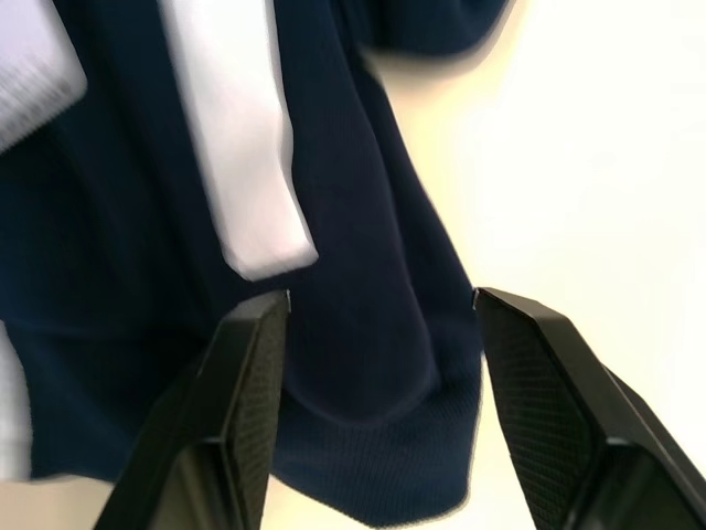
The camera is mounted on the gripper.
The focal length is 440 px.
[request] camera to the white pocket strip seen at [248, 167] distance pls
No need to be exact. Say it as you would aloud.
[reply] Four inches.
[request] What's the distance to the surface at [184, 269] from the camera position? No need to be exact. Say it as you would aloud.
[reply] Five inches.
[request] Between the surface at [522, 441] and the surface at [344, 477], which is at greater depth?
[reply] The surface at [344, 477].
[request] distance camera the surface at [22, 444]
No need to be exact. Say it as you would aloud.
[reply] Five inches.
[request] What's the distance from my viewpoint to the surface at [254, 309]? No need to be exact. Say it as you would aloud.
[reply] Three inches.
